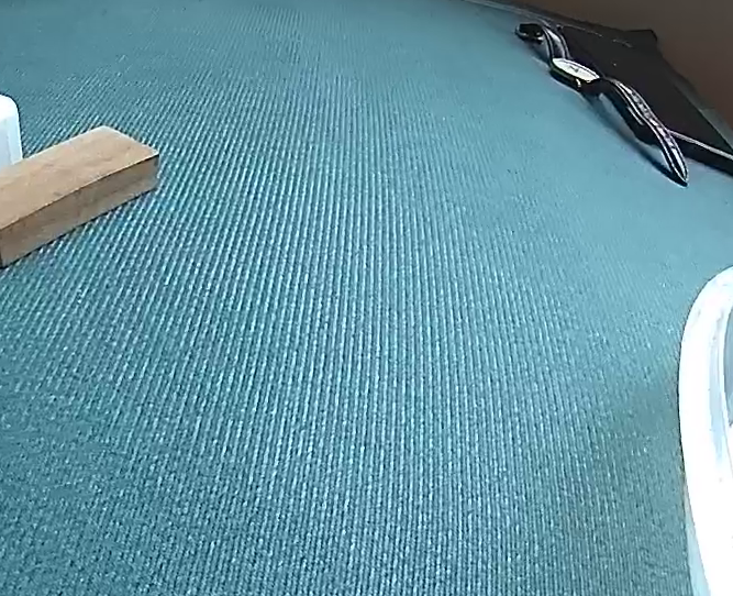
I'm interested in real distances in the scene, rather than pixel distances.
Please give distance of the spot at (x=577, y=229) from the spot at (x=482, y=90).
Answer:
~5 in
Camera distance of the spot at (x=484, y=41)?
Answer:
~16 in
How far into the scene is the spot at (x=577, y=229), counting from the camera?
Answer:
~10 in
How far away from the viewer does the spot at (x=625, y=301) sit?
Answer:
~9 in
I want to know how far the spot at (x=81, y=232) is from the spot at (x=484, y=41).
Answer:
~12 in
